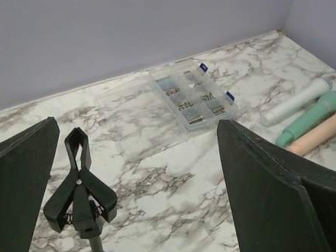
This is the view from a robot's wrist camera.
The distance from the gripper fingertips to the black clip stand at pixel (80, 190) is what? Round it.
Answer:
My estimate: 0.10 m.
